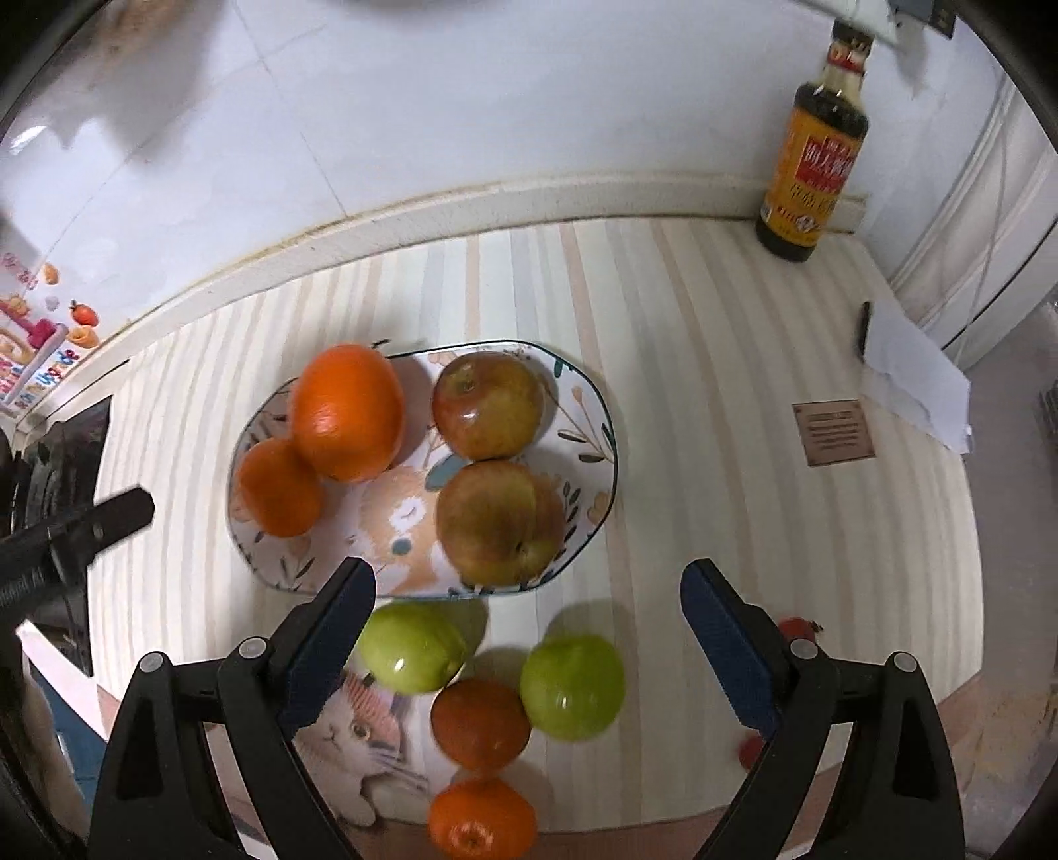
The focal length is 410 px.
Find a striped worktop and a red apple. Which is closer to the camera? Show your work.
Striped worktop: pixel (694, 370), depth ≈ 27.4 cm
Red apple: pixel (490, 405), depth ≈ 21.1 cm
Depths: 21.1 < 27.4
Closer to the camera: red apple
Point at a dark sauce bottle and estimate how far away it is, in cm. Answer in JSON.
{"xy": [813, 160], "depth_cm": 19.8}
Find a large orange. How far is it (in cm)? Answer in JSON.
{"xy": [350, 411], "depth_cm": 20.8}
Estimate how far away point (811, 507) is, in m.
0.232
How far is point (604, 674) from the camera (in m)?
0.176
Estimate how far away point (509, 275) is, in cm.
32.0
